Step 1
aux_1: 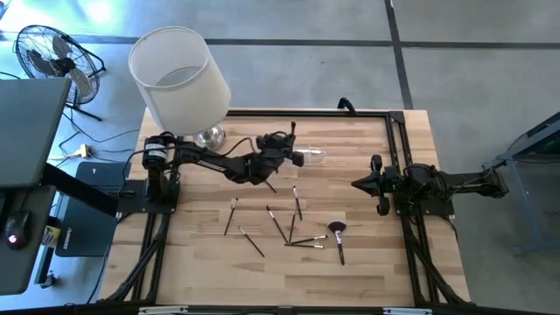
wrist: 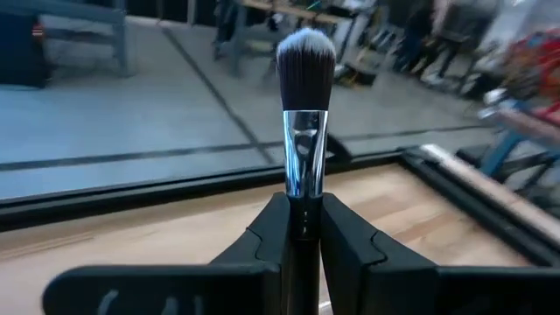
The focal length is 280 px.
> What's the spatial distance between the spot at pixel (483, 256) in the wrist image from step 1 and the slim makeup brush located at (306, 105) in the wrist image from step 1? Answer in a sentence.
From the spot at pixel (483, 256) in the wrist image from step 1 to the slim makeup brush located at (306, 105) in the wrist image from step 1 it is 0.39m.
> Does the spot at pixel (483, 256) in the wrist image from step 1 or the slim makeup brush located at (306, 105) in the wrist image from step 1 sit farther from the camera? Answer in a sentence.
For the spot at pixel (483, 256) in the wrist image from step 1 versus the slim makeup brush located at (306, 105) in the wrist image from step 1, the deeper object is the spot at pixel (483, 256) in the wrist image from step 1.
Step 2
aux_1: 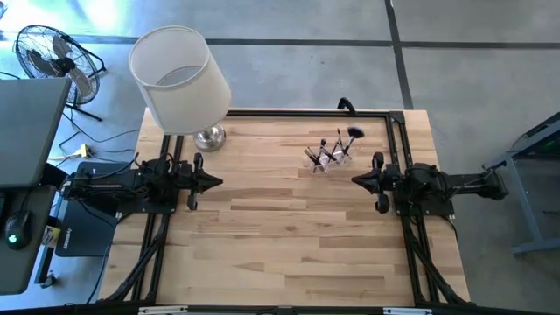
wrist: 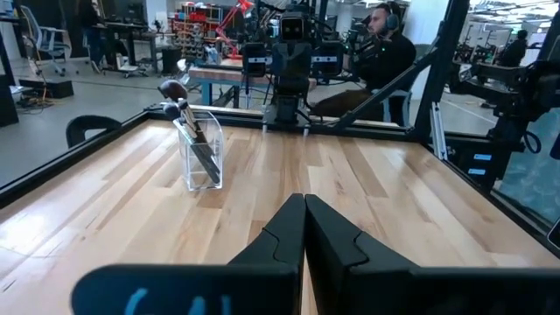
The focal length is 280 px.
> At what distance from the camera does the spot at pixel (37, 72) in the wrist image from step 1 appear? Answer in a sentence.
The estimated depth of the spot at pixel (37, 72) in the wrist image from step 1 from the camera is 1.96m.
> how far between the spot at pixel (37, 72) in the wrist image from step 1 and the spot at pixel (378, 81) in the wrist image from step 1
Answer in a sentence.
The Euclidean distance from the spot at pixel (37, 72) in the wrist image from step 1 to the spot at pixel (378, 81) in the wrist image from step 1 measures 4.01m.
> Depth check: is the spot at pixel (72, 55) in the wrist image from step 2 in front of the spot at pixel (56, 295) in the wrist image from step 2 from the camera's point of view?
No
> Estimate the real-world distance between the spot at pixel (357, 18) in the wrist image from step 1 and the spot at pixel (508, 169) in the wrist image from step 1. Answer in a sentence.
Going straight from the spot at pixel (357, 18) in the wrist image from step 1 to the spot at pixel (508, 169) in the wrist image from step 1 covers 3.28m.
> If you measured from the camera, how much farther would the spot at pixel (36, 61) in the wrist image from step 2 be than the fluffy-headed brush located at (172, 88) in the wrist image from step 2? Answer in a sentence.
From the viewpoint, the spot at pixel (36, 61) in the wrist image from step 2 is farther than the fluffy-headed brush located at (172, 88) in the wrist image from step 2 by approximately 3.28m.
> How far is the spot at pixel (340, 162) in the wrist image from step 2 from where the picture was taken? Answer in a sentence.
The camera sees the spot at pixel (340, 162) in the wrist image from step 2 at a depth of 0.59m.
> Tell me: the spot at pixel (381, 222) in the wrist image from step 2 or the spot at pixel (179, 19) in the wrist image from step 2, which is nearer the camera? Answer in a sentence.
Checking the spot at pixel (381, 222) in the wrist image from step 2 against the spot at pixel (179, 19) in the wrist image from step 2, the one with less depth is the spot at pixel (381, 222) in the wrist image from step 2.
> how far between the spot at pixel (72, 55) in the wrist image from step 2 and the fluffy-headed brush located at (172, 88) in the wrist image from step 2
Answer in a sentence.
Taking depth into account, the spot at pixel (72, 55) in the wrist image from step 2 and the fluffy-headed brush located at (172, 88) in the wrist image from step 2 are 4.93m apart.
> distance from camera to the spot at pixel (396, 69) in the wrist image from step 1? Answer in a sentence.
The scene depth at the spot at pixel (396, 69) in the wrist image from step 1 is 4.64m.
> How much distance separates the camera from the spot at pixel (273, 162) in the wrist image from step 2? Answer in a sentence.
The distance between the lens and the spot at pixel (273, 162) in the wrist image from step 2 is 0.56m.
